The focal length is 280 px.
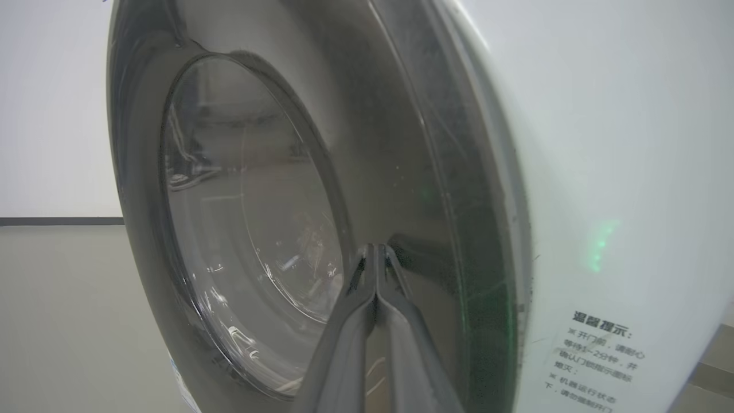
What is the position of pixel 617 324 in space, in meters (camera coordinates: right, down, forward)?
(0.096, 0.046, 0.103)

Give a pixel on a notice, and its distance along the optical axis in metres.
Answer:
[598,355], 0.108 metres

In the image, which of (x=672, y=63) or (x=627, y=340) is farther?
(x=627, y=340)

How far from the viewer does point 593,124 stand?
9.6 centimetres

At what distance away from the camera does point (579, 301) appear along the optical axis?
109 millimetres

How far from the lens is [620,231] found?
98 millimetres

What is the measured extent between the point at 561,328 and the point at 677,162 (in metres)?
0.074

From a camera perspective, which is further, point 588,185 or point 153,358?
point 153,358

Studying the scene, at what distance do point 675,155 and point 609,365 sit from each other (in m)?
0.083

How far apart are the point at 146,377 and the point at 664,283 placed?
2.696ft

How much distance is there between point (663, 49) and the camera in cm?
8.2

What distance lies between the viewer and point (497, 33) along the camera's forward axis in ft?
0.338

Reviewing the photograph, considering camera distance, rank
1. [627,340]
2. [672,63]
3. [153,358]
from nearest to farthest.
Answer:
[672,63]
[627,340]
[153,358]

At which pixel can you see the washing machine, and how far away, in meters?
(619,143), 0.093 meters

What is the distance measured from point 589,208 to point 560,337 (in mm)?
56

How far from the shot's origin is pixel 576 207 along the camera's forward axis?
0.343 feet

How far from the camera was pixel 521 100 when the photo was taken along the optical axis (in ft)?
0.342

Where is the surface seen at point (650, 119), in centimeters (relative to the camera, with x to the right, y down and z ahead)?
(9.3, -2.8, 8.8)

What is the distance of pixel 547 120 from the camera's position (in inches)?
4.03
